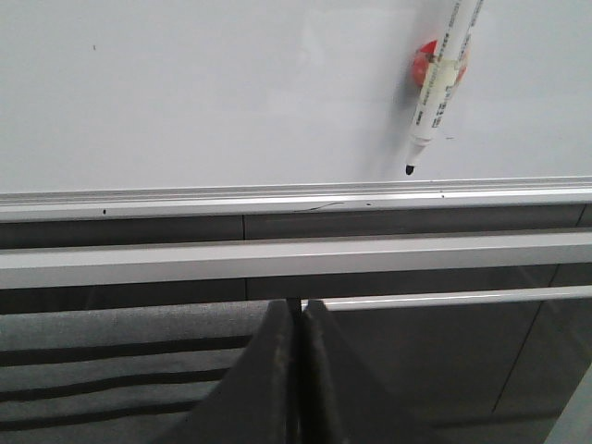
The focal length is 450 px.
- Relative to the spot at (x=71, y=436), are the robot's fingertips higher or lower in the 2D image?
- Higher.
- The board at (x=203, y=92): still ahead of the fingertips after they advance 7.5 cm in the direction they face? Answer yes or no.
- Yes.
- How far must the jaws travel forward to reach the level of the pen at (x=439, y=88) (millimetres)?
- About 141 mm.
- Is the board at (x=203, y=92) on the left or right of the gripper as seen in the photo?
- Left.
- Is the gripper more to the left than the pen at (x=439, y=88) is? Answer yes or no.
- Yes.
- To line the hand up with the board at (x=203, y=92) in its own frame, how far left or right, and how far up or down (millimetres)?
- Left: 48 mm and up: 41 mm.
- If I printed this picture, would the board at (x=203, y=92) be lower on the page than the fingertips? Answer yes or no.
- No.
